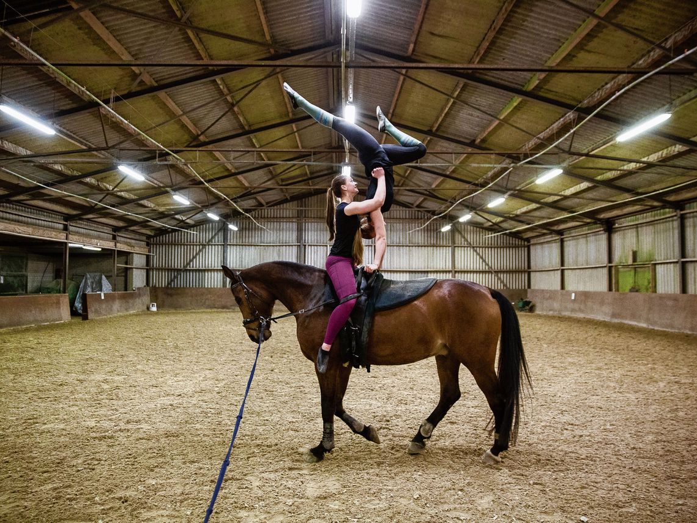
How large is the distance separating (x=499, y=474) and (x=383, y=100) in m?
11.3

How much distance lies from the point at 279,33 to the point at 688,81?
8762 mm

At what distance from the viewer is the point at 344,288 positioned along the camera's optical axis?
3055 mm

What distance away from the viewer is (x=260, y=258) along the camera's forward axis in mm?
21552

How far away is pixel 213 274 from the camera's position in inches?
850

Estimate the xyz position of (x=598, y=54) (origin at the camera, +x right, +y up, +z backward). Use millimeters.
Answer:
(5015, 4138, -7149)

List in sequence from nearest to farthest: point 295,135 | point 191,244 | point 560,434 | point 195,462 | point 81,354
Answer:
point 195,462
point 560,434
point 81,354
point 295,135
point 191,244

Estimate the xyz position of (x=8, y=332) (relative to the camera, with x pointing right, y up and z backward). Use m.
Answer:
(-10.06, -2.09, -10.73)

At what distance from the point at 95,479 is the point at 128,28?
7.81m

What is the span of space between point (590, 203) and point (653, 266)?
11.3ft

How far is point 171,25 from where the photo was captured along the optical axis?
7017 mm

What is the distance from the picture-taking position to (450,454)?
10.6 ft

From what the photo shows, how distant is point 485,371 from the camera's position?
3116 millimetres

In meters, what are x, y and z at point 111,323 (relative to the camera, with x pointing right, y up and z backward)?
(-8.80, -2.30, -13.42)

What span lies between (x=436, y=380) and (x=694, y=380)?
13.8 ft

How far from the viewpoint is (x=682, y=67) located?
625cm

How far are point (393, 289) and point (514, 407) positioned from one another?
4.86 feet

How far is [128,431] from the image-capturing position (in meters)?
3.76

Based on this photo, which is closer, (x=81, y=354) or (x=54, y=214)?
(x=81, y=354)

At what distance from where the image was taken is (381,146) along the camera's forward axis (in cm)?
301

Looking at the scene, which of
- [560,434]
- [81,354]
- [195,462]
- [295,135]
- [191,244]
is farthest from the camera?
[191,244]

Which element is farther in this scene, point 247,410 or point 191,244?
point 191,244

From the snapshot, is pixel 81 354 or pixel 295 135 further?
pixel 295 135
